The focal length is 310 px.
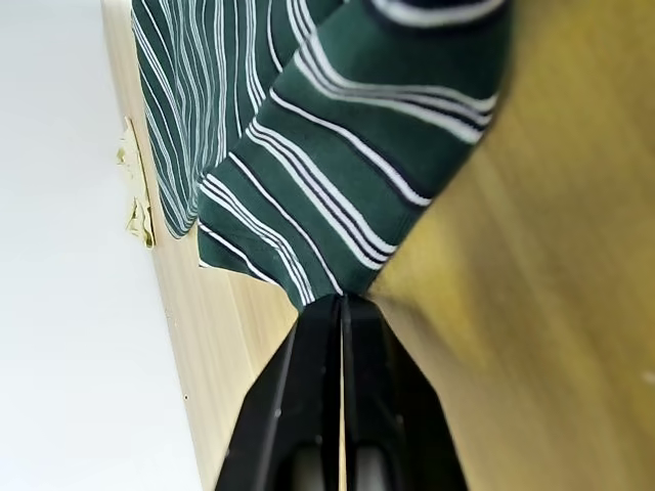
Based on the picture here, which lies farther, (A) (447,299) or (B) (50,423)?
(B) (50,423)

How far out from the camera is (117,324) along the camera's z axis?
60.3 cm

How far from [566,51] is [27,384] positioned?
0.744 metres

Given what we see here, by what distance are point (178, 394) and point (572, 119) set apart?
728 mm

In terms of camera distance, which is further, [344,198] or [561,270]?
[344,198]

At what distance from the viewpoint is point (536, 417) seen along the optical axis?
71 millimetres

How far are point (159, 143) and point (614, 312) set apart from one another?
0.368 metres

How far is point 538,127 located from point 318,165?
0.055 meters

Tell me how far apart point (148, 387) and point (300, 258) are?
645 millimetres

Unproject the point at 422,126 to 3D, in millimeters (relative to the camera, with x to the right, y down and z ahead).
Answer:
(22, -35, 78)

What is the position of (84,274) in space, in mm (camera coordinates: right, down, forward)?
(-476, 17, 592)

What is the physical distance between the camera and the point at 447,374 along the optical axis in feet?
0.278

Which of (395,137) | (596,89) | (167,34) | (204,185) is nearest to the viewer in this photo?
(596,89)

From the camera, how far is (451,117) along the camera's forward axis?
0.075 meters

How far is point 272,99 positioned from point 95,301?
2.199 ft

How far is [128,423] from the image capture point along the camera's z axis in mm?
571

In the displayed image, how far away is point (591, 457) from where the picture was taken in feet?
0.215

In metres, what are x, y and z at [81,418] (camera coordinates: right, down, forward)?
(-0.434, 0.263, 0.530)

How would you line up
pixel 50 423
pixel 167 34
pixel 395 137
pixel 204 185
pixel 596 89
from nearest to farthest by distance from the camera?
pixel 596 89 < pixel 395 137 < pixel 204 185 < pixel 167 34 < pixel 50 423

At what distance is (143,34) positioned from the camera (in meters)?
0.266

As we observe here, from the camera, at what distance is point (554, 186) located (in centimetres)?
6.4

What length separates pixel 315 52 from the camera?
0.084 m

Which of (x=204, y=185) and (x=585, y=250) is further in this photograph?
(x=204, y=185)
